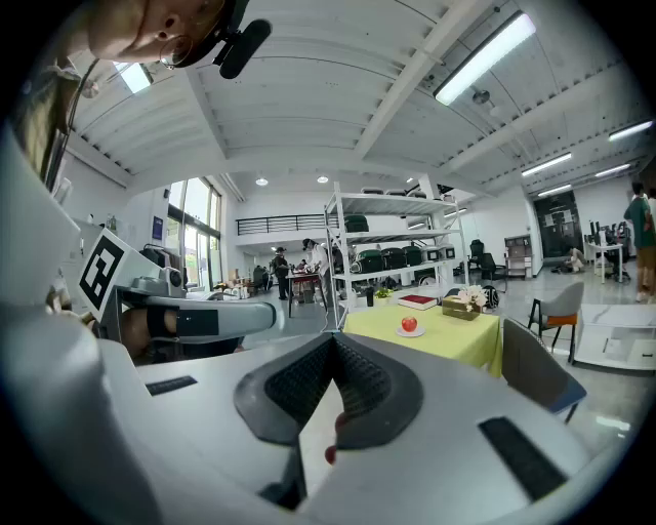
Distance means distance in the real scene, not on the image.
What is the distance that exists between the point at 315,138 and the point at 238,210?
6279mm

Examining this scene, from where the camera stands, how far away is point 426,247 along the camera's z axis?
1.938 meters

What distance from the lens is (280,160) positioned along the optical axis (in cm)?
188.9

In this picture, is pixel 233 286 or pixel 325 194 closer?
pixel 233 286

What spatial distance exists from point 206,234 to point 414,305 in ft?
20.630

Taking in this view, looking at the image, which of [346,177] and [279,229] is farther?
[279,229]

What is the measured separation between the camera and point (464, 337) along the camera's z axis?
531 millimetres

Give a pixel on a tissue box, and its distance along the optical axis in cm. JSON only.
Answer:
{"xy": [459, 307], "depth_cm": 71.3}

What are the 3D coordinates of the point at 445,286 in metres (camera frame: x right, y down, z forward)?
(1.750, 0.441, 2.072)

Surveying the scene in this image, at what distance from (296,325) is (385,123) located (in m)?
3.041

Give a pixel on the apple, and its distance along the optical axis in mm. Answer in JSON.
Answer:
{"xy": [410, 324], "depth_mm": 696}

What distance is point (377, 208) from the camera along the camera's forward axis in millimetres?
2058

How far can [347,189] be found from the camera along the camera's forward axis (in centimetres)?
620.1

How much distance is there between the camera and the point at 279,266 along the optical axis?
4.068 meters

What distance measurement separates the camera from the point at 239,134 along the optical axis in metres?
1.498

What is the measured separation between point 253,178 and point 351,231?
6289mm

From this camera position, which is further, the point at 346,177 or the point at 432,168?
the point at 346,177

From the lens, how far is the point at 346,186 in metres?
6.139

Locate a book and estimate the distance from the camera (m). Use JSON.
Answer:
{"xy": [418, 303], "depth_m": 1.034}

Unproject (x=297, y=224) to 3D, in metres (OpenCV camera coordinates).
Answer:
(-1.568, -1.559, 6.914)
